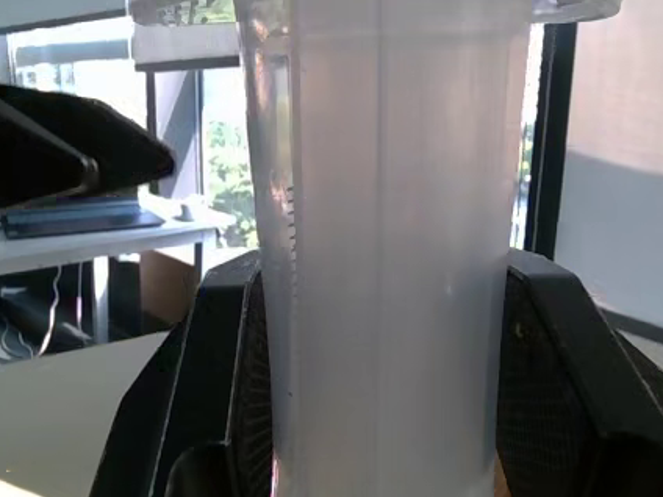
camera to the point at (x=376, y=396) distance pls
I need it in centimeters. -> Around 8 cm.
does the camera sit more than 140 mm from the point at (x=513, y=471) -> No.
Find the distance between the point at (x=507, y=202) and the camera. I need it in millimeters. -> Around 77 mm.
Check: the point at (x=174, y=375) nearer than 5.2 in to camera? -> Yes.
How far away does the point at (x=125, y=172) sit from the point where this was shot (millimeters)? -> Around 147 mm.
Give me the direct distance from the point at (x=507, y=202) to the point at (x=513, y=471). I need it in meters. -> Around 0.03 m.
